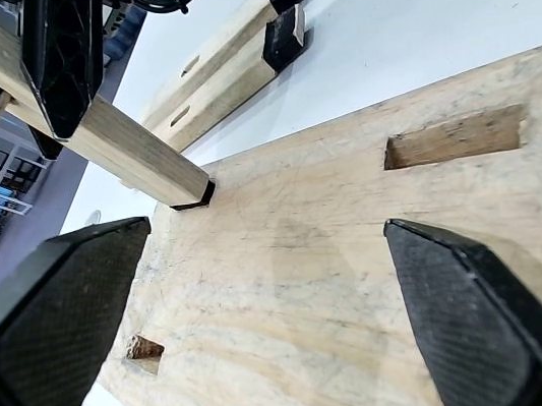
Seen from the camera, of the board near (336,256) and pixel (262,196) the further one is pixel (262,196).
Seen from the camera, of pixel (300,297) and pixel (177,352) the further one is pixel (177,352).
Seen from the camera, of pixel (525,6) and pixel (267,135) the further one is pixel (267,135).
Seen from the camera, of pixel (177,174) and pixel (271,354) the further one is pixel (177,174).
